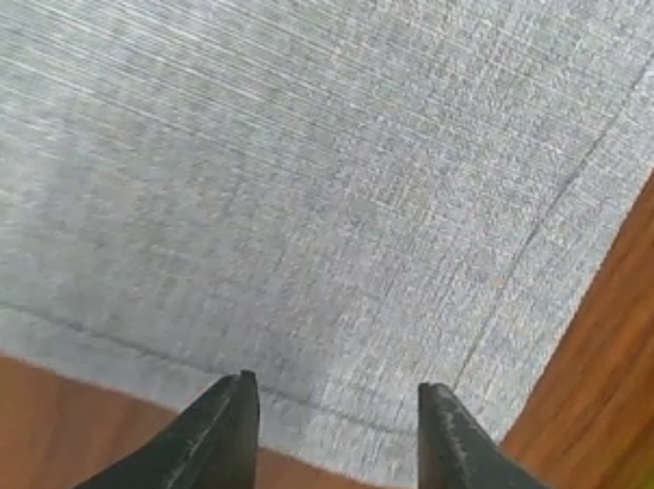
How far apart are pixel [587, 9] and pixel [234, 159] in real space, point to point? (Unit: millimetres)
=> Roughly 79 mm.
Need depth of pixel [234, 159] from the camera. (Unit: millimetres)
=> Around 174 mm.
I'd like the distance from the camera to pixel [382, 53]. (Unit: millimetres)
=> About 170 mm.
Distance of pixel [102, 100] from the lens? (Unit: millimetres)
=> Close to 167 mm.
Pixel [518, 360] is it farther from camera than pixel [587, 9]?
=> yes
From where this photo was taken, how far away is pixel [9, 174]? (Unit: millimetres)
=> Pixel [9, 174] sits about 170 mm away.
